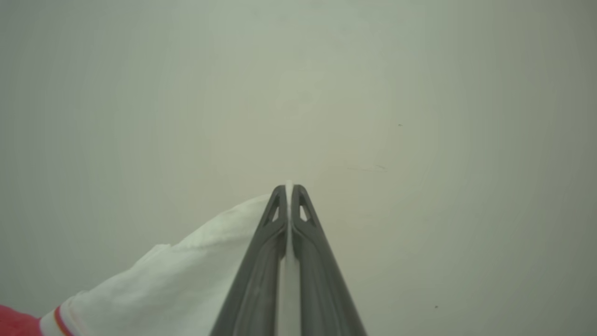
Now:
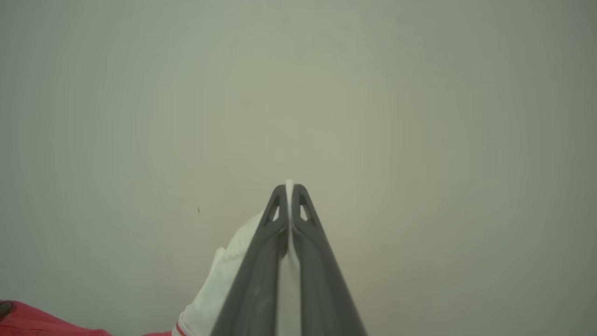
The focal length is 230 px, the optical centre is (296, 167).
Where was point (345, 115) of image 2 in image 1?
[324, 198]
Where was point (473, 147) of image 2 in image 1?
[387, 218]
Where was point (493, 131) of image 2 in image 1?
[397, 210]
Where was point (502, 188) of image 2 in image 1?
[402, 239]
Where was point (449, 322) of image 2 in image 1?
[381, 318]
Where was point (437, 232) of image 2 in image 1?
[371, 263]
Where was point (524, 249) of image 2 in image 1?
[417, 273]
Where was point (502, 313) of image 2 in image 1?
[409, 312]
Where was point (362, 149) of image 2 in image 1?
[332, 216]
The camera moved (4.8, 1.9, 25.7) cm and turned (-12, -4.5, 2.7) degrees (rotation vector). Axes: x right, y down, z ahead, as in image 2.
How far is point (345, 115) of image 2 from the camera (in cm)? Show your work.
Same point in image 1: (324, 198)
Lens distortion: small
Without the rotation = (324, 198) rotated by (12, 4.5, -2.7) degrees = (343, 148)
Disparity in y = 148 - 115 = 33 px
Pixels from centre = 148 - 167 = -19 px
Depth = (focal length · move down - pixels from centre · move ahead) / disparity = (230 · 1.9 - (-19) · 25.7) / 33 = (437 - (-488.3)) / 33 = 925.3 / 33 = 28.0 cm
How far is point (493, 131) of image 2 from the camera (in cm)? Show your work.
Same point in image 1: (397, 210)
Lens distortion: too large to triangulate
Depth by eye ≈ 25.8 cm
